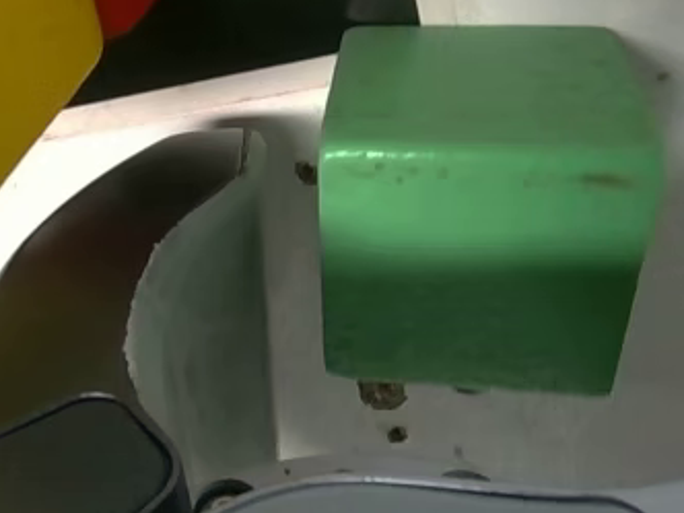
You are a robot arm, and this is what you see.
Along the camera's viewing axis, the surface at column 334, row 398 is 18.2 cm out.
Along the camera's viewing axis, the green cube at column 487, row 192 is 9.9 cm out.
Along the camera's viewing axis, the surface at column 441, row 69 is 11.4 cm out.
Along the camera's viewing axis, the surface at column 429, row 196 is 10.1 cm out.
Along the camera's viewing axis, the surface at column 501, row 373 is 11.6 cm out.
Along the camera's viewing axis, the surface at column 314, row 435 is 18.9 cm out.
